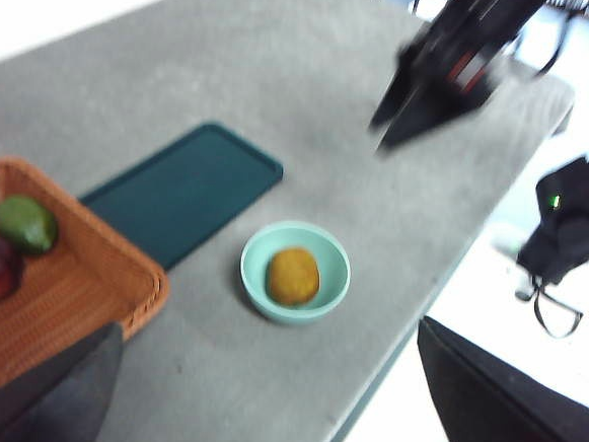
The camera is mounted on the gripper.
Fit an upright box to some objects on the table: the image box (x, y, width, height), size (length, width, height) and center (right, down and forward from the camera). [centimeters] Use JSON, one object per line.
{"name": "mint green bowl", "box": [240, 221, 110, 103], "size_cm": [11.9, 11.7, 4.9], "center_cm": [0.0, 6.5, 52.7]}

